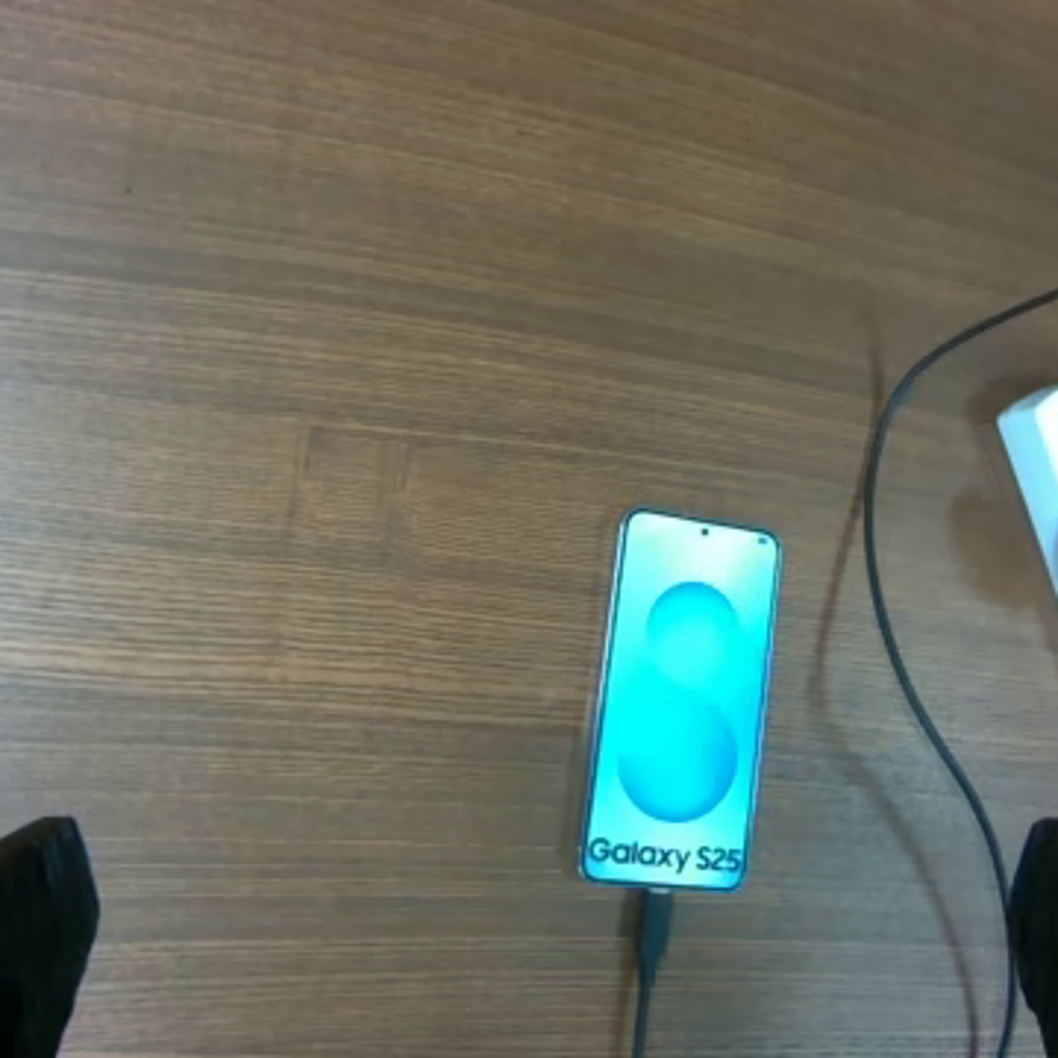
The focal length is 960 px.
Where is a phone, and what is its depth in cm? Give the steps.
Pixel: (674, 759)
Opposite edges: (658, 887), (706, 523)
Apparent size = √((706 − 658)² + (887 − 523)²) = 367 px
Actual size ≈ 14.5 cm
Depth = focal length × actual size ÷ apparent size = 960 × 14.5 ÷ 367 = 37.9 cm
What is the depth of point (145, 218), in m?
0.345
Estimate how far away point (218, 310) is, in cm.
34.9
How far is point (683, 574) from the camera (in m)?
0.385
